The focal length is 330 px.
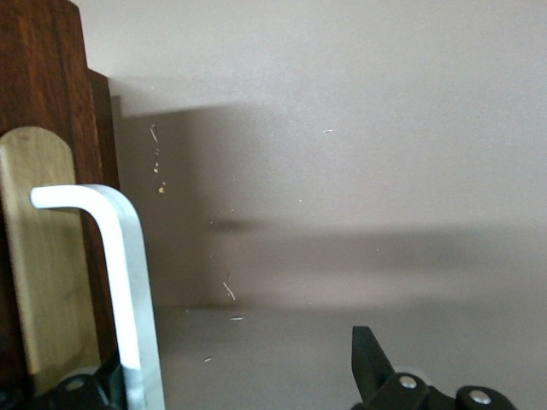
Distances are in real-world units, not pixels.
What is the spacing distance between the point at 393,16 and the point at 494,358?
10.19 inches

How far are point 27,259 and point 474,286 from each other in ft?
0.879

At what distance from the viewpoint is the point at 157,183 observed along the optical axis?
27.3 cm

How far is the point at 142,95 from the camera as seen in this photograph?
26.6 cm

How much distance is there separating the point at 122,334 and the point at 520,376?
27.8 cm

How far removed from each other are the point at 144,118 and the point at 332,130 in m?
0.152

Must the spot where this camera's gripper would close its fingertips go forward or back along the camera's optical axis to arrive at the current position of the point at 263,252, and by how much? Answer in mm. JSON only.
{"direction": "forward", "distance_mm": 100}

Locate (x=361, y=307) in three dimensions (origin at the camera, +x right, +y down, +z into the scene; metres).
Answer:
(0.066, 0.077, 0.257)

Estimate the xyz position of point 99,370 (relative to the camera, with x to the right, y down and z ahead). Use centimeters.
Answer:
(-6.3, 5.7, 11.7)

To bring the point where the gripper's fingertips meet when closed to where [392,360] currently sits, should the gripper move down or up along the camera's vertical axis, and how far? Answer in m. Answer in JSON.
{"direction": "down", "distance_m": 0.056}

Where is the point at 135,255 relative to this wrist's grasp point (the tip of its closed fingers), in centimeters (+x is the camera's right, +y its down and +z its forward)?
(-3.9, -4.6, -4.8)

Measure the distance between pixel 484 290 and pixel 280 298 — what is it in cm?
15.1

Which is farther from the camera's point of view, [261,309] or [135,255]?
[261,309]

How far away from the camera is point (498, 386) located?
24.7 cm

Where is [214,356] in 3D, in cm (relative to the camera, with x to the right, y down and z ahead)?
(-5.3, 12.7, 28.3)

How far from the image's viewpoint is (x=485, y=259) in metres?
0.237

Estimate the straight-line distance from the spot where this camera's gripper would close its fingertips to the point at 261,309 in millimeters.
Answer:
109

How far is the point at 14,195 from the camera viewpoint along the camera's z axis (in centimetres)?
11.7

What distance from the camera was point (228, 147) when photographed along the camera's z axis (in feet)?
0.850

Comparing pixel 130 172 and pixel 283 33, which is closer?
pixel 283 33

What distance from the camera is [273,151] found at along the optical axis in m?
0.254

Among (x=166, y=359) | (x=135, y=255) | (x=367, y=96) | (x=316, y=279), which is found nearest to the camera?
(x=135, y=255)

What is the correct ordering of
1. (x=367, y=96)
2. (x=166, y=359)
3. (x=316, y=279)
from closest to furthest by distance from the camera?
(x=367, y=96), (x=316, y=279), (x=166, y=359)

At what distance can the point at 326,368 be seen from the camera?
26.8cm

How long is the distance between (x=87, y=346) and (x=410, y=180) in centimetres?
21.8

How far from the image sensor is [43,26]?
0.141 metres
